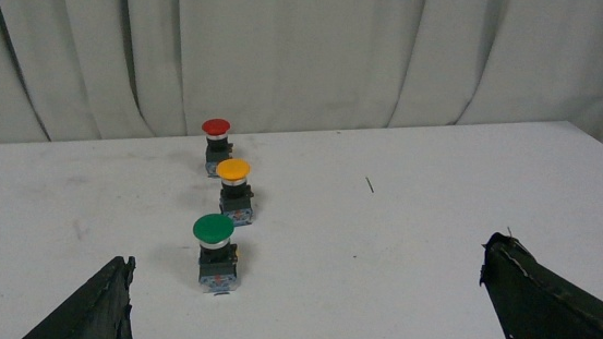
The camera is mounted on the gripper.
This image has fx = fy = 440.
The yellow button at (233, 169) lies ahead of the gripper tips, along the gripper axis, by 13.4 in.
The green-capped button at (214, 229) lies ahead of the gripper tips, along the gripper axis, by 9.4 in.
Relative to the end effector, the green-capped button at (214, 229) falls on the left.
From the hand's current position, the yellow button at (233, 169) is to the left.
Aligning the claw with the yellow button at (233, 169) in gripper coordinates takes 1.3 in to the left and 7.2 in down.
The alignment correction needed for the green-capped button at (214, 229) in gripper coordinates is 1.8 in to the left and 7.3 in down.
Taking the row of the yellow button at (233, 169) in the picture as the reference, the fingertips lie below it.
